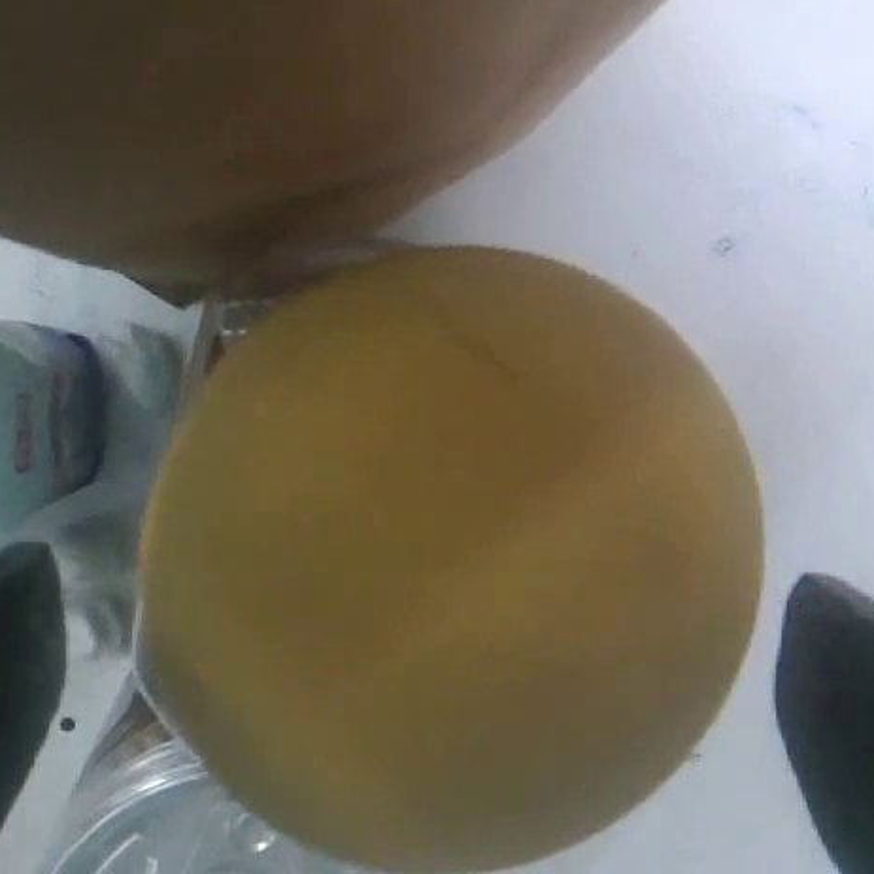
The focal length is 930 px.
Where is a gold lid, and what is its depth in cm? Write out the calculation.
Pixel: (453, 459)
Endpoints: (180, 425), (725, 697)
Size in the image = √((725 − 180)² + (697 − 425)²) = 609 px
Real size ≈ 8.8 cm
Depth = focal length × real size ÷ size in the image = 930 × 8.8 ÷ 609 = 13.4 cm
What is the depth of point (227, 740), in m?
0.127
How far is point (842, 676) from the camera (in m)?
0.096
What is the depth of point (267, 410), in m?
0.128
